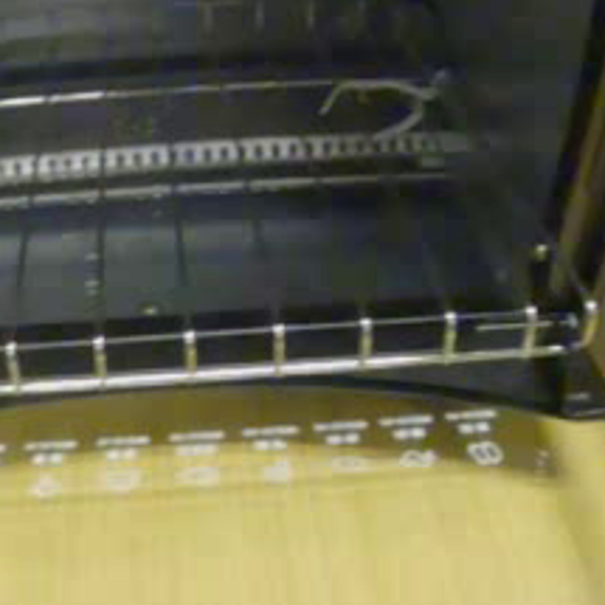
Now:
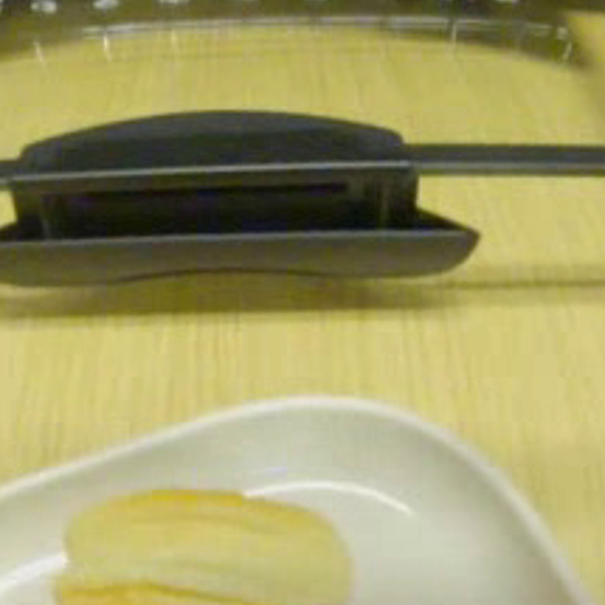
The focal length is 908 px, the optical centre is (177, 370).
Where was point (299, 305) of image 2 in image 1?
out of view
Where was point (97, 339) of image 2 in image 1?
out of view
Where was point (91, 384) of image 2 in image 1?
out of view
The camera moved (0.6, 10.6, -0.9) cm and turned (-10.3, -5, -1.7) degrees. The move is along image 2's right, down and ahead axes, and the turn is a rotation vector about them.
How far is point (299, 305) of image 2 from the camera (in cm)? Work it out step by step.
Same point in image 1: out of view, so can't triangulate
Depth ≈ 20.7 cm
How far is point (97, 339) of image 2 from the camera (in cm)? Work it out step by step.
Same point in image 1: out of view, so can't triangulate
Depth ≈ 20.6 cm
